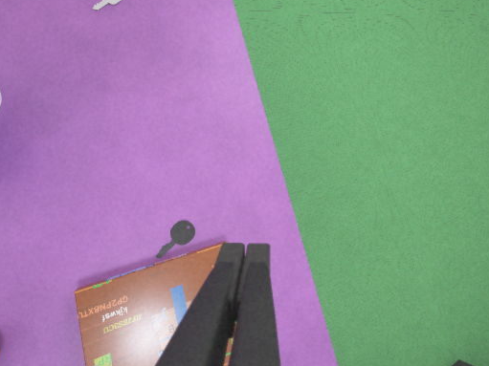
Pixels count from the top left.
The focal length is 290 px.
The gripper's remaining advance to be level with the box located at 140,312 is 17 cm.
The forward offset of the key located at 178,236 from the gripper's fingertips along the tool axis is 23 cm.
Taken left-right from the claw, the key located at 178,236 is located 11 cm left.
In the wrist camera image, the vertical offset of the box from the gripper's pointing line is 17 cm down.
From the fingertips, the distance to the spot at 70,179 comes to 31 cm.
